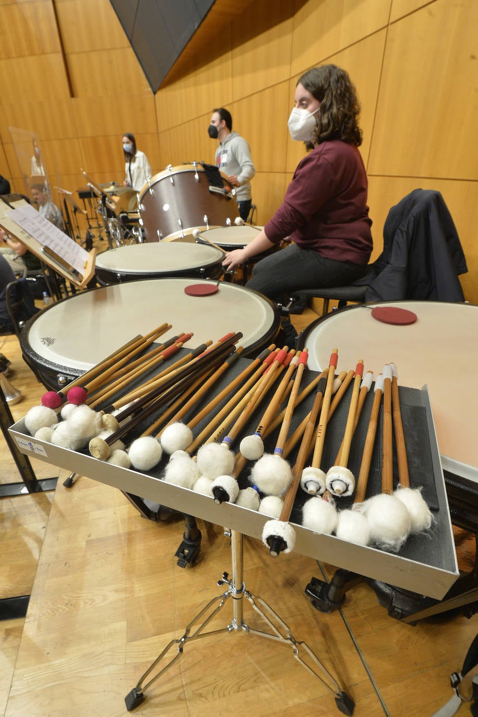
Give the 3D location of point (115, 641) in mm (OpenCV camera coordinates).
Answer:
(-339, 777, 984)

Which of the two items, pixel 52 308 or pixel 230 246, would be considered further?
pixel 230 246

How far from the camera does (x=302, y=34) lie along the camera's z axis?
8.96 feet

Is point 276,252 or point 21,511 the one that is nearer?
point 21,511

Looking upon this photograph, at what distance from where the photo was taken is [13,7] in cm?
633

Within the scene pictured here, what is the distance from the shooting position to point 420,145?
1.86m

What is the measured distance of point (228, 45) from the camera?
4.04 m

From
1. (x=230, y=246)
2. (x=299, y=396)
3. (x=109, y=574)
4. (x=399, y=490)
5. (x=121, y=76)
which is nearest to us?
(x=399, y=490)

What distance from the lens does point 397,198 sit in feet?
6.82

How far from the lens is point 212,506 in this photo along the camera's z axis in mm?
443

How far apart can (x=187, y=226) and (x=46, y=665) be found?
7.53ft

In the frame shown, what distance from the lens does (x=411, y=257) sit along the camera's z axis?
1409 millimetres

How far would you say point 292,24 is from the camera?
286 cm

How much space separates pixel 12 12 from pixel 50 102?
4.55ft

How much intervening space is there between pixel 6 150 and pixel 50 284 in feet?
21.3

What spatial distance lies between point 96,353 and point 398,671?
1127 millimetres

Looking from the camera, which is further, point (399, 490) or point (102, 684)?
point (102, 684)

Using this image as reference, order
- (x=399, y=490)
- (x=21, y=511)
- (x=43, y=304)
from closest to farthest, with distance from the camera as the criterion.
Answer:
1. (x=399, y=490)
2. (x=21, y=511)
3. (x=43, y=304)

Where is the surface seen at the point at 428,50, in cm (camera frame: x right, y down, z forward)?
(90, -147, 171)

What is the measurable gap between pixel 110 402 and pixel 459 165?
191cm

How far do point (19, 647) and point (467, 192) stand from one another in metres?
2.39

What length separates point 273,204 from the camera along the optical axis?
3768 mm

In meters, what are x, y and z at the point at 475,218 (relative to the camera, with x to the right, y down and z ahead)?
(1.09, -0.64, 1.65)
